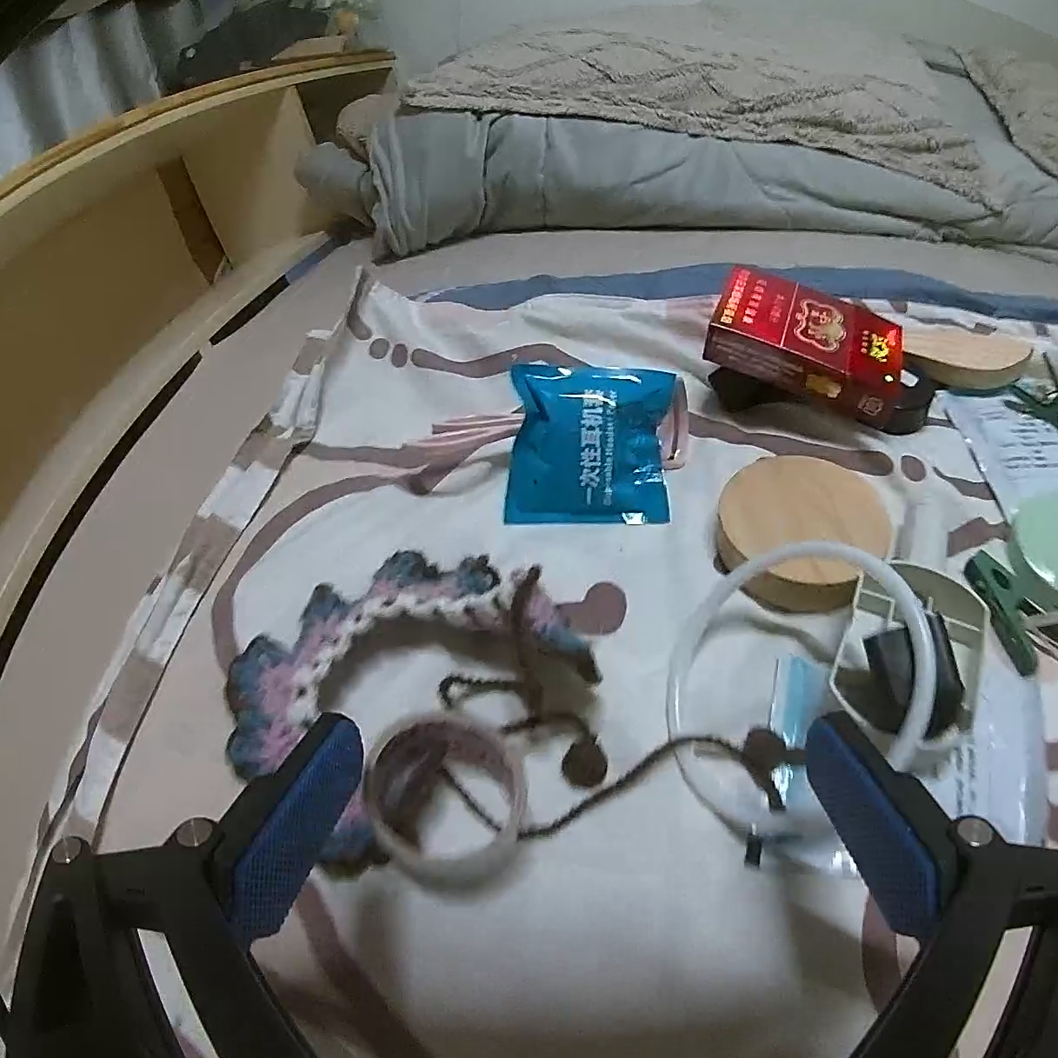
Measured across, the blue packet at pixel (586, 455) comes to 0.058 m.
The distance from the camera to the red box at pixel (775, 329) is 0.202 m.
A straight line from the crocheted headband at pixel (272, 682) to the red box at pixel (775, 329) would be 0.234 m long.
Of the tape roll at pixel (412, 753) and the blue packet at pixel (586, 455), nearest the camera position is the tape roll.
The depth of the round wooden lid at pixel (963, 361) is 0.212 m.
From the viewpoint of this photo, the crocheted headband at pixel (272, 682) is 0.147 m away.
